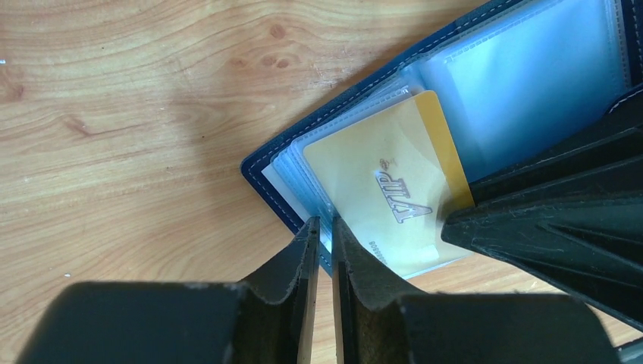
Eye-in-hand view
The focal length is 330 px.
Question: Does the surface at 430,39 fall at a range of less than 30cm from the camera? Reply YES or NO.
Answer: YES.

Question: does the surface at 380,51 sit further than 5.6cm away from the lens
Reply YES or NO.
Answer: YES.

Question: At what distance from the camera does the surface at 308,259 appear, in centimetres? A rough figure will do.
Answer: 10cm.

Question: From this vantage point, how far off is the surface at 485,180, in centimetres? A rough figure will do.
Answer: 13cm.

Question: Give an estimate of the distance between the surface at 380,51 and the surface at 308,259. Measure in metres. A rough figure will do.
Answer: 0.09m.

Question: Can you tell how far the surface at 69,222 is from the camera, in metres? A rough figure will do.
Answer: 0.13m.

